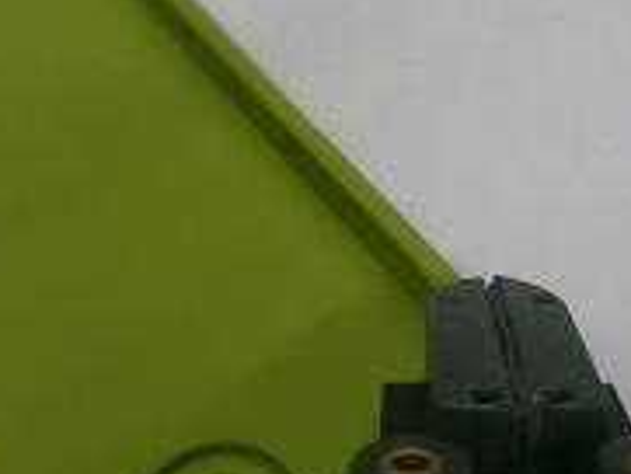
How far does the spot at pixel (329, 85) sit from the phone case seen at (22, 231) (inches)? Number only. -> 2.3
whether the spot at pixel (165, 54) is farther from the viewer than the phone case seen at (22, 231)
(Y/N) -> Y.
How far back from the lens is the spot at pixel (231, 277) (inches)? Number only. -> 4.6
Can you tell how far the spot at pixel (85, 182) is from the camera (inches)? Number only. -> 5.0
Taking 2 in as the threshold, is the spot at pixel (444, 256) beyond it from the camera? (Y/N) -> Y.
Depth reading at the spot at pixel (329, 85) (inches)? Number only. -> 5.6
